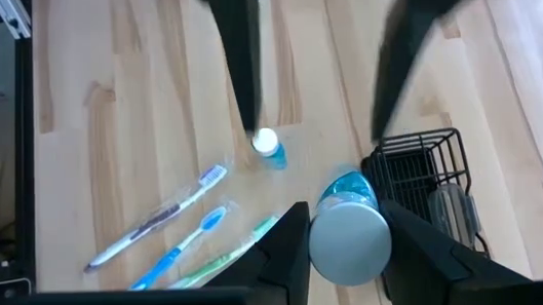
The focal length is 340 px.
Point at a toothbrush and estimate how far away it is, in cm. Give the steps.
Pixel: (211, 177)
Edge pixels: (91, 271), (224, 168)
Size in pixels = √((224 − 91)² + (271 − 168)²) = 168 px
Real size ≈ 18.1 cm
Depth = focal length × real size ÷ size in pixels = 340 × 18.1 ÷ 168 = 36.6 cm
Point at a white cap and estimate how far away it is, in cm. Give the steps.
Pixel: (264, 140)
Edge pixels: (258, 152), (273, 132)
Size in pixels = √((273 − 258)² + (152 − 132)²) = 25 px
Real size ≈ 2.3 cm
Depth = focal length × real size ÷ size in pixels = 340 × 2.3 ÷ 25 = 31.3 cm
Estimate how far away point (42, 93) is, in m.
0.400
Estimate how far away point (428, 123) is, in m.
0.403
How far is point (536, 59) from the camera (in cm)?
42.4
